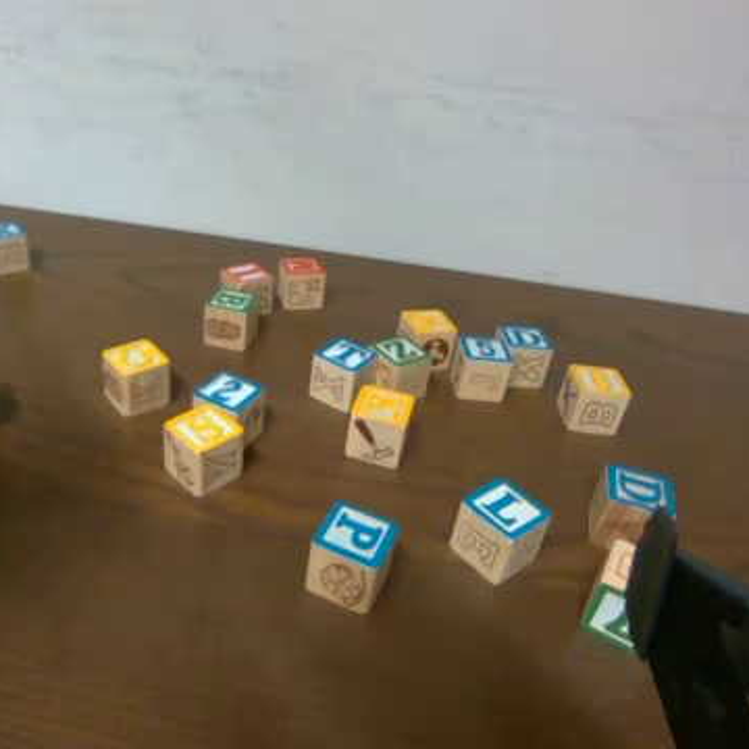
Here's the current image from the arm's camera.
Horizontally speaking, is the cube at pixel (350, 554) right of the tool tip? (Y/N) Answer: Y
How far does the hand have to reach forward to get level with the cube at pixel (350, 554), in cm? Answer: 15 centimetres
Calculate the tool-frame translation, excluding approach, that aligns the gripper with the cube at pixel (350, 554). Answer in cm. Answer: right: 3 centimetres and down: 11 centimetres
